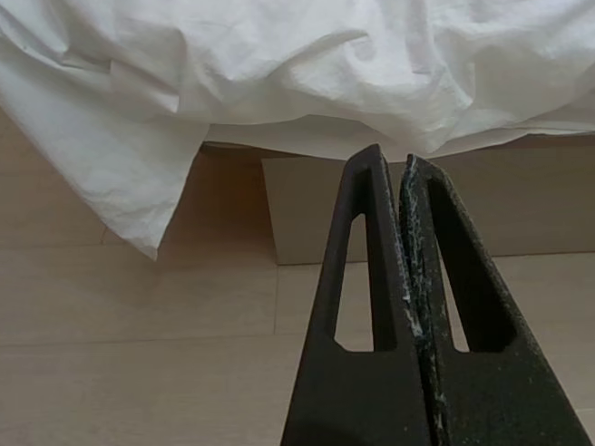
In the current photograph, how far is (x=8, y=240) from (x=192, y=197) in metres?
0.314

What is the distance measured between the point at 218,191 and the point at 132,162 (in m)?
0.435

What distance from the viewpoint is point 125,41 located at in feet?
1.726

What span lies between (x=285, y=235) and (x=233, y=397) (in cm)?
24.7

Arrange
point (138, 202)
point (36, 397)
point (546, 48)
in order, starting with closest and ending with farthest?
point (546, 48)
point (138, 202)
point (36, 397)

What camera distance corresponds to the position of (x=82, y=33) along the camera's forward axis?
55.3 centimetres

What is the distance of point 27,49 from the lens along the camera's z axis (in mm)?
572

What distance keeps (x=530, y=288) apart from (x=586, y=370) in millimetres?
149

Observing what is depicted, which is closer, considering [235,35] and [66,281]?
[235,35]

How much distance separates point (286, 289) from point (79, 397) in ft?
1.051

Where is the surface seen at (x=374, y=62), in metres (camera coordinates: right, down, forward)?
(0.071, -0.148, 0.529)

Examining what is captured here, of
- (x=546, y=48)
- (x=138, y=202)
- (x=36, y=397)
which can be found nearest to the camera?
(x=546, y=48)

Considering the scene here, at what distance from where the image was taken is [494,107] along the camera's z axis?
0.585 meters

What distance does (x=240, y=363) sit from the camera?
84.4 cm

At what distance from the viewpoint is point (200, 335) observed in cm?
88.3

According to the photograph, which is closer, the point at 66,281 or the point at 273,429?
the point at 273,429

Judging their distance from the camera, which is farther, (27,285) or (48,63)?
(27,285)

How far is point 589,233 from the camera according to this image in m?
0.892

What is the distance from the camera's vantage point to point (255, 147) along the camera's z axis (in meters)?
0.694

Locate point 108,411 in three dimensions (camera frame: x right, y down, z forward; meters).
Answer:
(-0.247, 0.248, 0.811)

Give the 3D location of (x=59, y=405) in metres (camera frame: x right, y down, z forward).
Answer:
(-0.315, 0.243, 0.826)

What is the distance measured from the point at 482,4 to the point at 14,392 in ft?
2.537

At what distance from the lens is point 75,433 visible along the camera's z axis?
0.793 m
